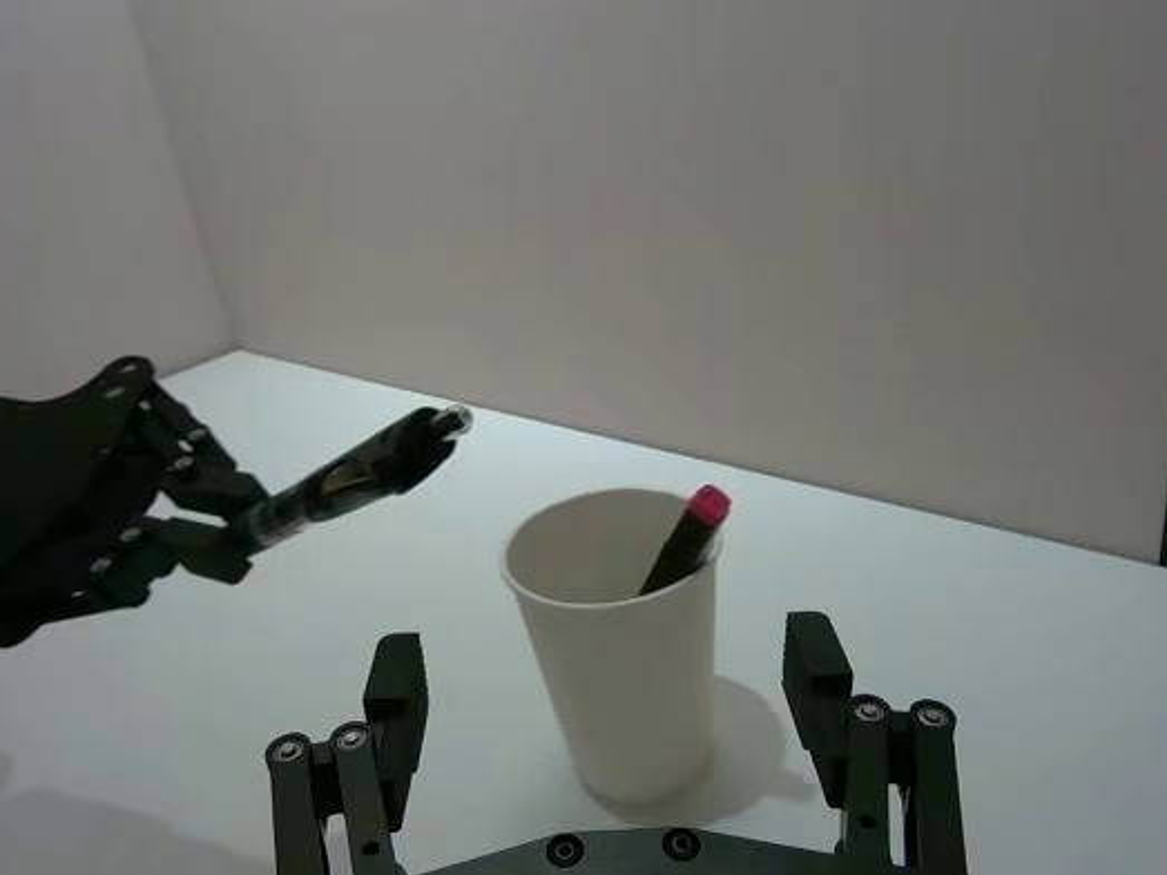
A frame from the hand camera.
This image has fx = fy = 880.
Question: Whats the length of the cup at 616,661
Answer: 13.1 cm

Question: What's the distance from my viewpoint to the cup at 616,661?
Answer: 32.2 cm

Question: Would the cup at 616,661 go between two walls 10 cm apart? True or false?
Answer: True

